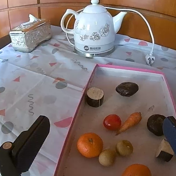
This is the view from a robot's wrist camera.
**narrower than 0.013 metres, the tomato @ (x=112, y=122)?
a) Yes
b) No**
b)

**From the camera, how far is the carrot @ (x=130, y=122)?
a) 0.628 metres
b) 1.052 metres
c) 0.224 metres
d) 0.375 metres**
c)

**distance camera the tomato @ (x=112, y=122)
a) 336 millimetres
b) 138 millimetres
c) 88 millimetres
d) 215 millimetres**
d)

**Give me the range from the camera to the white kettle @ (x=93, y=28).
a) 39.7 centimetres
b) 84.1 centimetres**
a)

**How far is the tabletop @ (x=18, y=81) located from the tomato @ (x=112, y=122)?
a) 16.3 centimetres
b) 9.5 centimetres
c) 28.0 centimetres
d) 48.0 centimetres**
c)

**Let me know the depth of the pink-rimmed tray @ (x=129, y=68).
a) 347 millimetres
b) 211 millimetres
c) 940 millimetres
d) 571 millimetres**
a)

